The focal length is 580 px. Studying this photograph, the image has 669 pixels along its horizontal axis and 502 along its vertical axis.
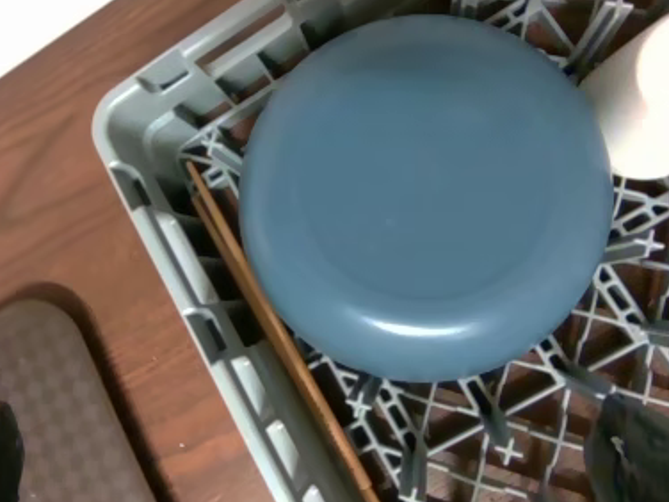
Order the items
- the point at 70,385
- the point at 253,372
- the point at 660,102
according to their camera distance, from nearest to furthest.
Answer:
the point at 660,102
the point at 253,372
the point at 70,385

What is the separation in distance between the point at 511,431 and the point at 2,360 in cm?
36.5

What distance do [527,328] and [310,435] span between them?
0.145m

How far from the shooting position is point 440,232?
273 mm

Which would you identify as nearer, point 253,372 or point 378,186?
point 378,186

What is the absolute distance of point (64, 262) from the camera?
42.5 centimetres

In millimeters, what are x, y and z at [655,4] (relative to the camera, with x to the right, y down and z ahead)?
(192, -148, 353)

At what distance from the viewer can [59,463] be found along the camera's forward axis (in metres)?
0.409

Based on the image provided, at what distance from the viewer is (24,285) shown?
0.429 meters

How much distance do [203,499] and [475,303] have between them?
24.7cm

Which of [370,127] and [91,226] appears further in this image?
[91,226]

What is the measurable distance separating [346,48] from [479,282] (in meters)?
0.132

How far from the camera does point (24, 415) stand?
0.417 meters

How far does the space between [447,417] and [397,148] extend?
17.9 cm

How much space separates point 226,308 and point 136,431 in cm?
13.5

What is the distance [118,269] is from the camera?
1.372 feet

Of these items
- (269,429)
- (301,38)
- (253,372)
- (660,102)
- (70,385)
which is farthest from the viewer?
(70,385)

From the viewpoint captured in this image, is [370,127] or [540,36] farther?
[540,36]

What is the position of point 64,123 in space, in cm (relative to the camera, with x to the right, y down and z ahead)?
(-21.0, -9.9, 43.4)

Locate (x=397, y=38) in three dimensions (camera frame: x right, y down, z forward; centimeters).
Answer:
(3.1, -10.5, 28.6)

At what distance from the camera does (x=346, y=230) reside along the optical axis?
280mm

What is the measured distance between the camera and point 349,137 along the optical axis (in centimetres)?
28.1

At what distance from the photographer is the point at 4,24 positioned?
1.317 ft
